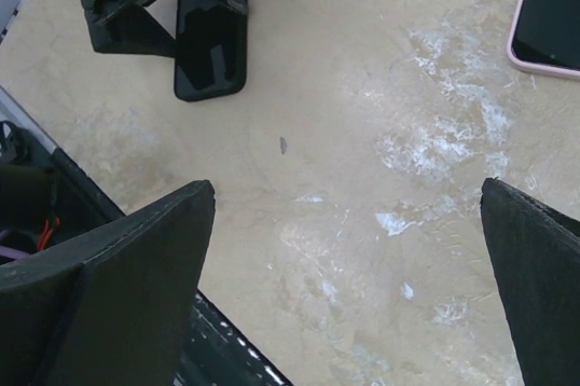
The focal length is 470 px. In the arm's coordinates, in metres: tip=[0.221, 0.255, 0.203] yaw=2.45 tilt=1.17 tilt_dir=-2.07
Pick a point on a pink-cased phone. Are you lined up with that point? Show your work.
Pink-cased phone: at (538, 68)
Where the gripper would land if lowered straight down: (461, 253)
Error right in the image ≈ 0.062 m
Error up in the image ≈ 0.115 m
Image right, in the arm's axes = (cos(yaw), sin(yaw)) = (cos(2.45), sin(2.45)) = (-0.770, 0.638)
Image up, in the arm's axes = (-sin(yaw), cos(yaw)) = (-0.638, -0.770)
Move = error right × image right + error up × image up = 0.062 × (-0.770, 0.638) + 0.115 × (-0.638, -0.770) = (-0.121, -0.049) m
New position = tip + move = (0.221, 0.255) + (-0.121, -0.049) = (0.100, 0.206) m
Distance to move = √((-0.121)² + (-0.049)²) = 0.131 m
Lined up (within 0.02 m)? 0.131 ≥ 0.02, so no
